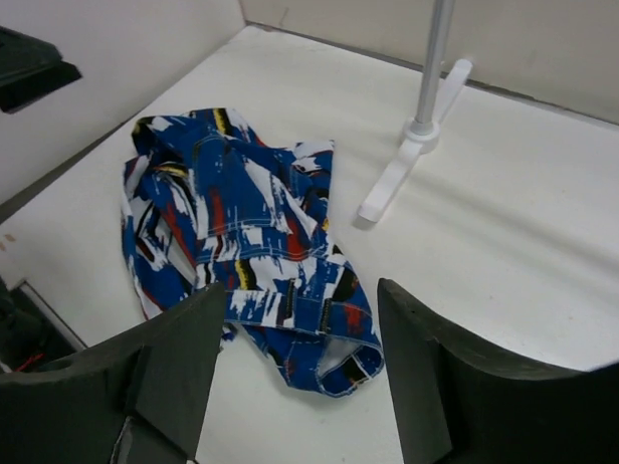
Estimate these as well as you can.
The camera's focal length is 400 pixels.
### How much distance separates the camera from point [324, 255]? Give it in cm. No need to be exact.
48 centimeters

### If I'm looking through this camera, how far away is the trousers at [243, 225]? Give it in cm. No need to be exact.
50 centimeters

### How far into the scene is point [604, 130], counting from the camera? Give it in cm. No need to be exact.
59 centimeters

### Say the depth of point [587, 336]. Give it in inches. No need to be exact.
17 inches

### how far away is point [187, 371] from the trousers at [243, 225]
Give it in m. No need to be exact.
0.40 meters

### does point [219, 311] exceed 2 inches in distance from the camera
Yes

